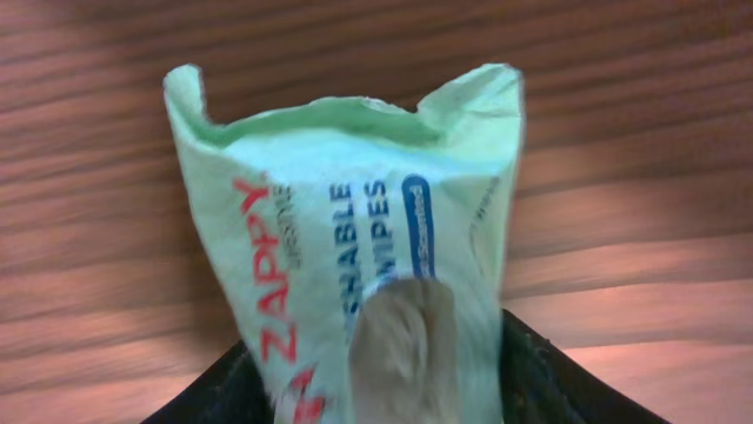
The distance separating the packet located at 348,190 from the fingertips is 4.5 centimetres.
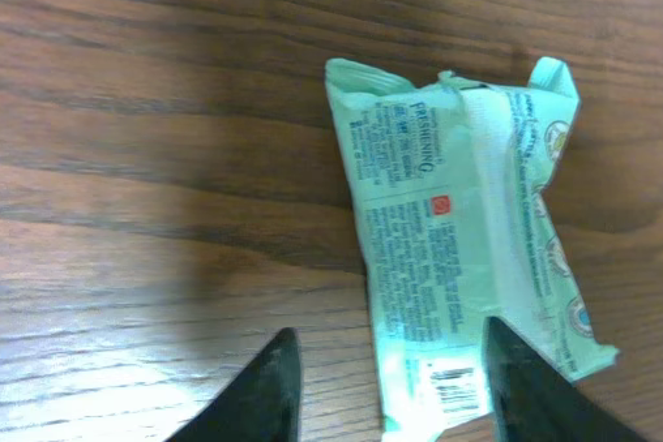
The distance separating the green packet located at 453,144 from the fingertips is 5.8 centimetres.
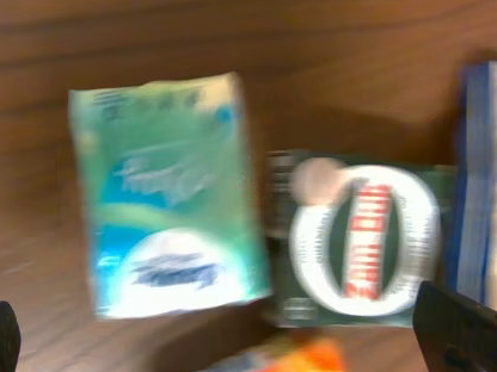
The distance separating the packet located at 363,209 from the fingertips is 7.3 centimetres.
